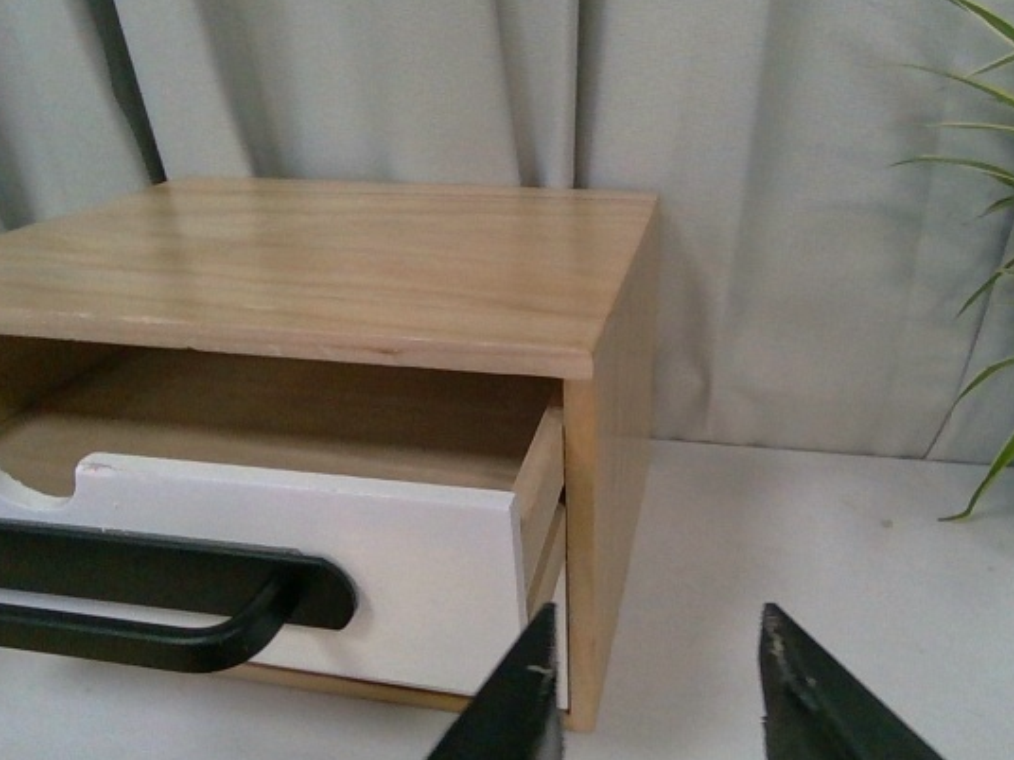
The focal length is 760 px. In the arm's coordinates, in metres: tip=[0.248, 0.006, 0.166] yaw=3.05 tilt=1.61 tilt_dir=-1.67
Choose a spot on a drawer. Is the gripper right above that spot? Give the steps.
Drawer: at (318, 481)
Spot straight below the gripper: below the picture
Gap right in the picture ≈ -0.086 m
Gap up in the picture ≈ 0.113 m
Picture right, in the arm's axes = (cos(yaw), sin(yaw)) = (cos(3.05), sin(3.05)) = (-0.996, 0.091)
Picture up, in the arm's axes = (-sin(yaw), cos(yaw)) = (-0.091, -0.996)
Move = gap right × picture right + gap up × picture up = -0.086 × (-0.996, 0.091) + 0.113 × (-0.091, -0.996) = (0.075, -0.120) m
Target = tip + move = (0.248, 0.006) + (0.075, -0.120) = (0.323, -0.114) m
Length of the move = √(0.075² + (-0.120)²) = 0.142 m
Lined up (within 0.02 m)? 0.142 ≥ 0.02, so no
